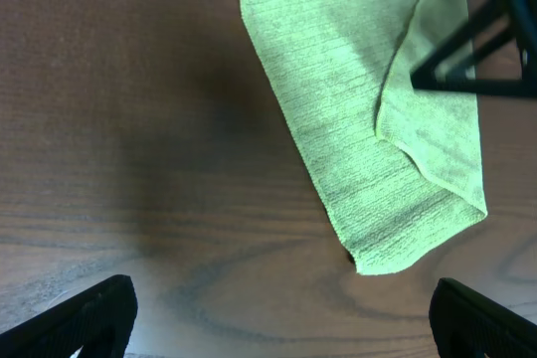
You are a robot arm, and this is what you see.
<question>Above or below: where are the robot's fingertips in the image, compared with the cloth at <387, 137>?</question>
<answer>Below.</answer>
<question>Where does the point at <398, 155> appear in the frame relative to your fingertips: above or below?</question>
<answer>Above.</answer>
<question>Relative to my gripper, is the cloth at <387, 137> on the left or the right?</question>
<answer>Right.</answer>
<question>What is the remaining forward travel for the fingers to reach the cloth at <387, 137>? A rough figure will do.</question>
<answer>201 mm.</answer>
